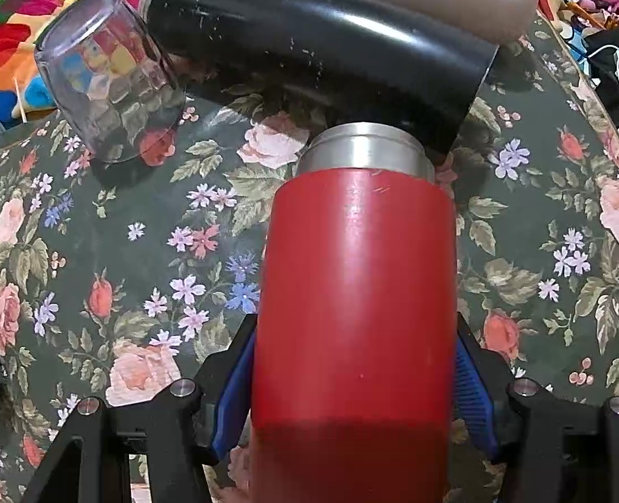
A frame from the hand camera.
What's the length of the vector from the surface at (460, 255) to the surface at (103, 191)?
About 19.3 centimeters apart.
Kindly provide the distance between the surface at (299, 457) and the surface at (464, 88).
Around 12.7 centimeters, point to point.
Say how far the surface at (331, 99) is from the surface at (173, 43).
approx 10.8 centimeters
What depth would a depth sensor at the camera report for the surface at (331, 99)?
About 14.1 centimeters from the camera.
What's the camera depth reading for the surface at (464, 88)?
I'd estimate 10.4 centimeters.
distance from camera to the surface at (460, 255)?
That's 14.3 centimeters.
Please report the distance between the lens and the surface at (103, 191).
Roughly 17.3 centimeters.
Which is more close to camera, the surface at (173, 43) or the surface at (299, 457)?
Looks like the surface at (299, 457).
